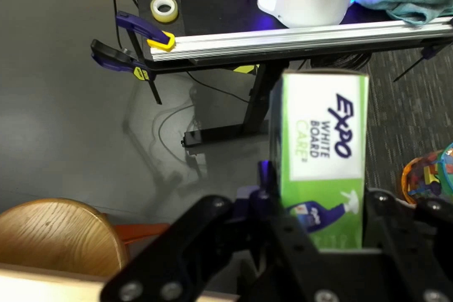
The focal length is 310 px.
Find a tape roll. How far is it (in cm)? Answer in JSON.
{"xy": [165, 17], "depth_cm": 52.9}
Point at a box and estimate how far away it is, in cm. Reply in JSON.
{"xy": [318, 95], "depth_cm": 12.8}
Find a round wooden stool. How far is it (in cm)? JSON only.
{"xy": [51, 234], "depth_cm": 67.8}
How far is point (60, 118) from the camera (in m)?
1.455
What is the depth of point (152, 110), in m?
1.498
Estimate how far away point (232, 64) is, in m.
0.540
